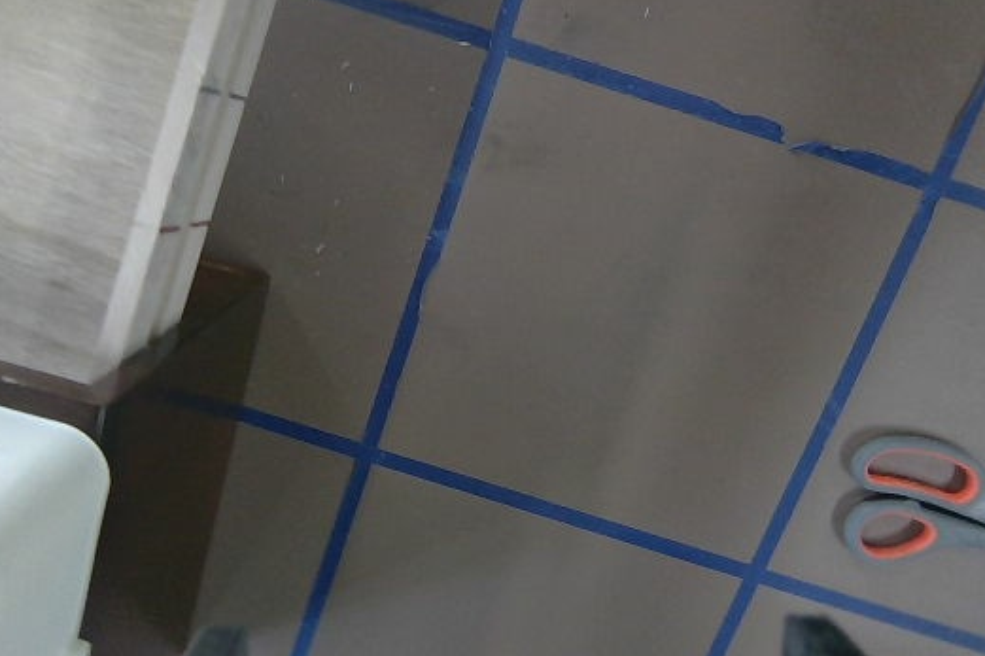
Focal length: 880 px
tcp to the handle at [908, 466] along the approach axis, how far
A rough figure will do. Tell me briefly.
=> 331 mm ahead.
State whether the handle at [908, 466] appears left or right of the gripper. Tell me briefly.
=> The answer is right.
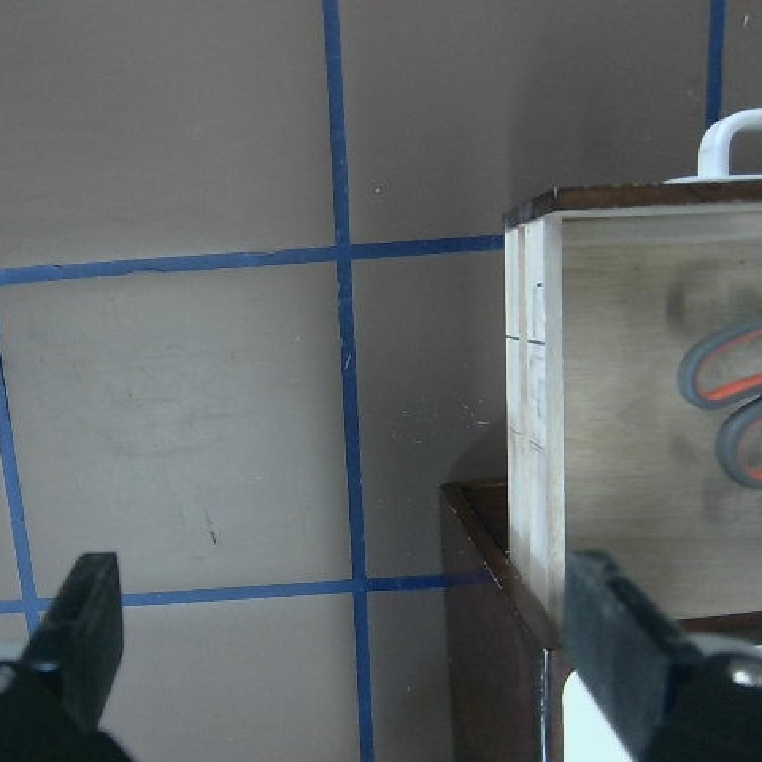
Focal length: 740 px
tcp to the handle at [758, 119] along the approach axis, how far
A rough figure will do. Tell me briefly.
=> 206 mm ahead.
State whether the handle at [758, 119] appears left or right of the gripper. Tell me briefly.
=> The answer is right.
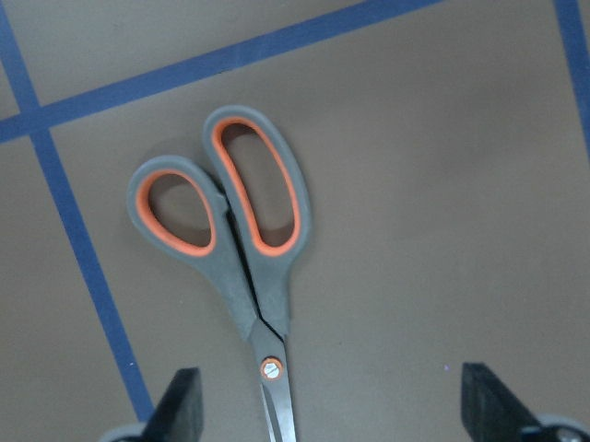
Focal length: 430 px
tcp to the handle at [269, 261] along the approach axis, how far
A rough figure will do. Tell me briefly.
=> 28 mm ahead.
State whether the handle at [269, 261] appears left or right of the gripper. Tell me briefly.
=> The answer is left.
